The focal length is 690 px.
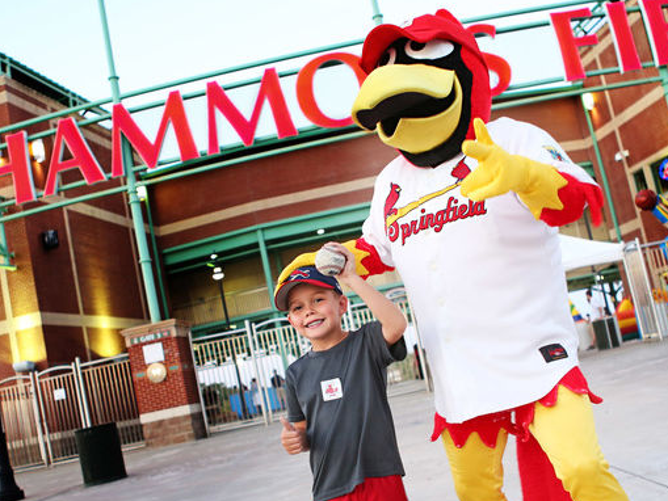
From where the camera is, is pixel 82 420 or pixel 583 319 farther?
pixel 583 319

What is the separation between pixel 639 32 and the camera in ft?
78.8

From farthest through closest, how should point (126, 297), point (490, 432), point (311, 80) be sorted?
point (126, 297) → point (311, 80) → point (490, 432)

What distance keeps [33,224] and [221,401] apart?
8.39 m

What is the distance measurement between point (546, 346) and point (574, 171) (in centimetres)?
55

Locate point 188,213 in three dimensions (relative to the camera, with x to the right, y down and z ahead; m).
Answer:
(-5.42, -1.37, 25.95)

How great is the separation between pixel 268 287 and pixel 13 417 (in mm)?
9094

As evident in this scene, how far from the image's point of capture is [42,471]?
14.1 metres

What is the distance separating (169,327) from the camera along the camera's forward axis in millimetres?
13842

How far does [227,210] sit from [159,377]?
12.5 meters

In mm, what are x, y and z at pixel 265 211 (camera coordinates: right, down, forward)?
(-2488, -1392, 25373)

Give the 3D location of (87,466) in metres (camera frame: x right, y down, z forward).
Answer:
(-3.12, 2.73, 8.64)

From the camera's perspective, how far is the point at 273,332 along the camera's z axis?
15.2 meters

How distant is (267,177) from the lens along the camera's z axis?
2575 centimetres

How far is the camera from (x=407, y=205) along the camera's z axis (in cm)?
233

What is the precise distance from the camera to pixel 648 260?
1534cm

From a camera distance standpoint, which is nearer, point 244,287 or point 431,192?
point 431,192

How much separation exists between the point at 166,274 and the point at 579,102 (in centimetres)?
1767

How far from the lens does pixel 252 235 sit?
24.4m

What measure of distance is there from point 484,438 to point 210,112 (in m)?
12.1

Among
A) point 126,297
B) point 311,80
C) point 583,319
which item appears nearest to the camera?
point 311,80

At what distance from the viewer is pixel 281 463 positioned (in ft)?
23.8

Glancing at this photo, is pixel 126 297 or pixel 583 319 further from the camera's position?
pixel 126 297
